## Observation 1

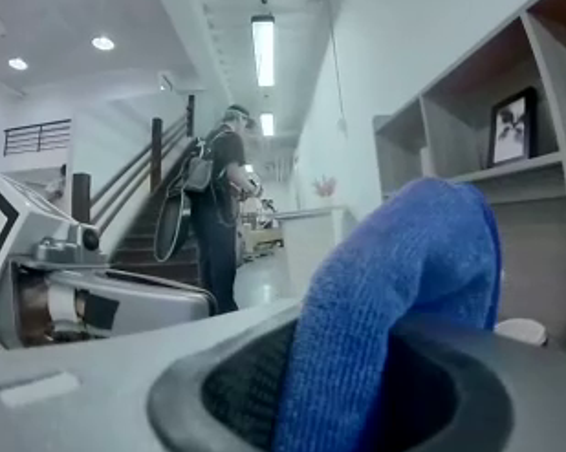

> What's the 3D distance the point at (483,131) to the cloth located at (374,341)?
roughly 65.1 centimetres
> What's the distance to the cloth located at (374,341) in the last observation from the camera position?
roughly 7.8 centimetres
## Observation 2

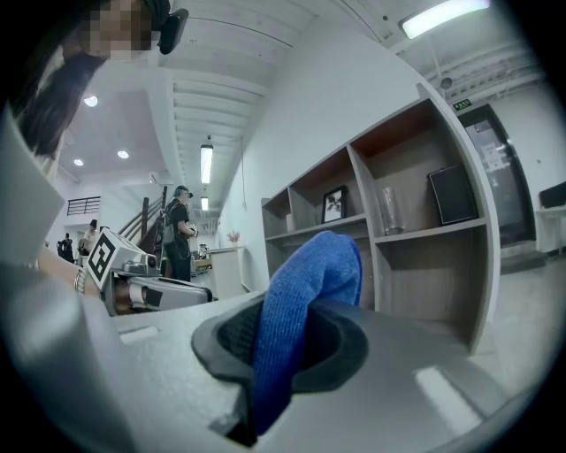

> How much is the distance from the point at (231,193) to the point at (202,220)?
roughly 199.2 centimetres
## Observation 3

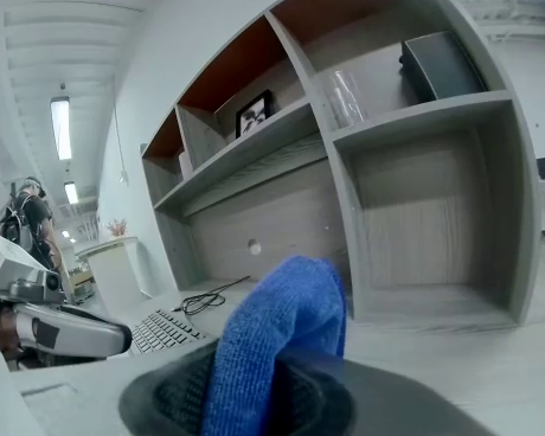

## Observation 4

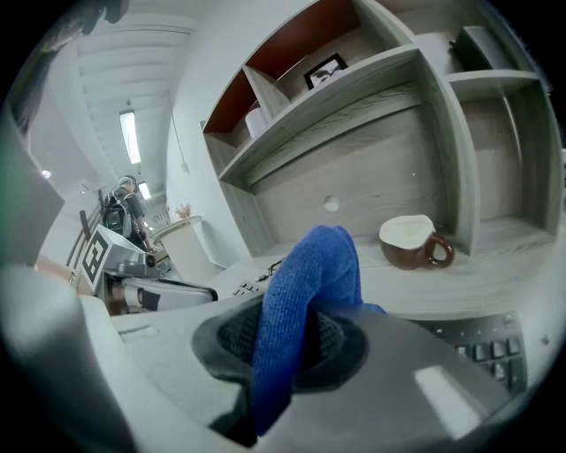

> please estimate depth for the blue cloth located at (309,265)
roughly 8.6 centimetres
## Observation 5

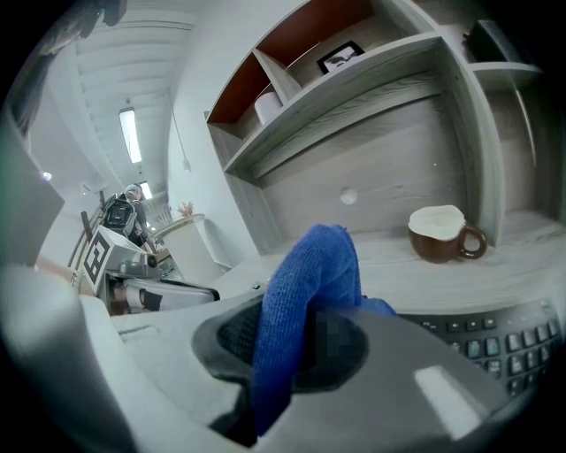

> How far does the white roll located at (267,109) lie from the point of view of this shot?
roughly 26.8 centimetres
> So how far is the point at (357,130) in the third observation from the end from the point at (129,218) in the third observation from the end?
roughly 190.1 centimetres
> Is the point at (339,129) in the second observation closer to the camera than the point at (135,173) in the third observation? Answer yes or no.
yes
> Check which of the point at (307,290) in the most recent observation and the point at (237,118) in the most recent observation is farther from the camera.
the point at (237,118) in the most recent observation
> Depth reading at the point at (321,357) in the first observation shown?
roughly 7.9 centimetres
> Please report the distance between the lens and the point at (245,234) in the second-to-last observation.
roughly 51.4 centimetres
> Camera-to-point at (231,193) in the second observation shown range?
roughly 256.5 centimetres
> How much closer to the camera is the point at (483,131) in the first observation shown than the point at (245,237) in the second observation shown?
130.9 centimetres
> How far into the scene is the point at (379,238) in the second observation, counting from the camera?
roughly 27.8 centimetres
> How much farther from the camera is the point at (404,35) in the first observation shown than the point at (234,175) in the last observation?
34.8 centimetres
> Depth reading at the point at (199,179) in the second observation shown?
roughly 304.7 centimetres
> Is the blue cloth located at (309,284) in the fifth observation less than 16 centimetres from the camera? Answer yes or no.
yes
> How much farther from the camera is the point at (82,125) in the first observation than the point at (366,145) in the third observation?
280.0 centimetres
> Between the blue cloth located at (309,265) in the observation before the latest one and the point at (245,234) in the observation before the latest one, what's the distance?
roughly 46.0 centimetres
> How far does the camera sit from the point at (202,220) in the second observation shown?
roughly 378.5 centimetres
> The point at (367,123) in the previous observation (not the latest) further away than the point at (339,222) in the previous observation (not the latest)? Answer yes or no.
no
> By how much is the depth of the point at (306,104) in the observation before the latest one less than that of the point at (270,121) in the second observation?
89.1 centimetres
